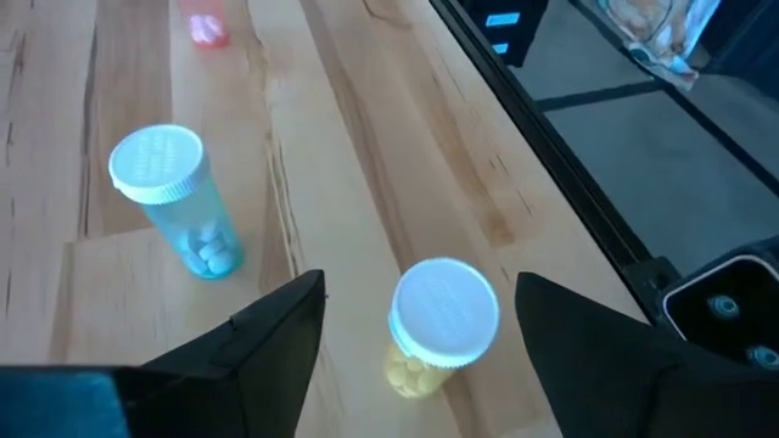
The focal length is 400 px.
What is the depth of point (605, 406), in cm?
7.0
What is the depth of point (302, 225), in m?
0.179
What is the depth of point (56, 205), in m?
0.175
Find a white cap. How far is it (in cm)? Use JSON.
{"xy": [444, 314], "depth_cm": 9.7}
